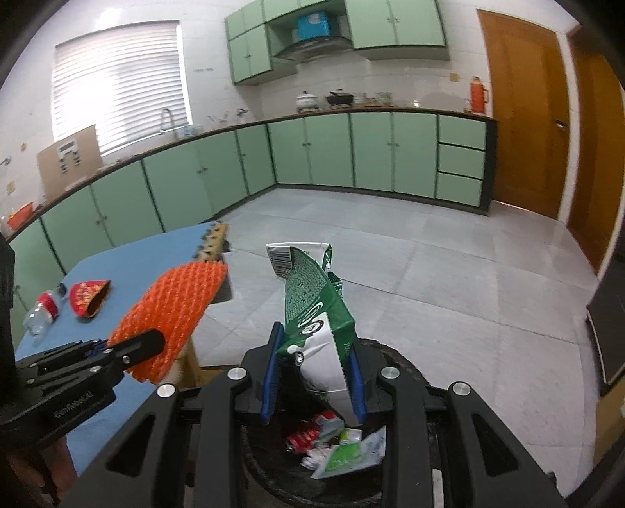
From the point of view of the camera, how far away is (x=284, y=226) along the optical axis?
1619mm

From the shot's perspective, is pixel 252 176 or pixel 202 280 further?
pixel 252 176

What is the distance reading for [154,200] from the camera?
1399mm

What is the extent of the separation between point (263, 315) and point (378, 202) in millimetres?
1321

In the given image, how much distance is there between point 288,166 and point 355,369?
2.421 metres

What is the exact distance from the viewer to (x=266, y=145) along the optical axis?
2175 millimetres

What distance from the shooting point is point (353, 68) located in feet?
5.788

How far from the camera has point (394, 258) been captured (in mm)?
1170

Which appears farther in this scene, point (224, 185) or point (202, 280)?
point (224, 185)

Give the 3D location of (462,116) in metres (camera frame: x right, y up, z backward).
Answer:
(1.038, 1.047, -1.188)

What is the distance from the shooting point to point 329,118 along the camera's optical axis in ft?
5.759

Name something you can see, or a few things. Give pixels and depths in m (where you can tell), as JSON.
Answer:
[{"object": "table", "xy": [129, 254], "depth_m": 0.437}, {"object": "net", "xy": [172, 304]}, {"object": "red label", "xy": [50, 304]}, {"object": "pouch", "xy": [87, 297]}]

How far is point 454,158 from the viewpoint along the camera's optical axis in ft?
4.607

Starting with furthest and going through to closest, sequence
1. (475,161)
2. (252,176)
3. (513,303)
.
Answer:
1. (252,176)
2. (475,161)
3. (513,303)

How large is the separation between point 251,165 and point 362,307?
1.805 m

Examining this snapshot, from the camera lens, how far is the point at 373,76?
1729mm

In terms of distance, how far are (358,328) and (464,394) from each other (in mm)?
806

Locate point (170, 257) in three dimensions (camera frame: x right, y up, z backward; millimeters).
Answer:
(-258, 17, -377)
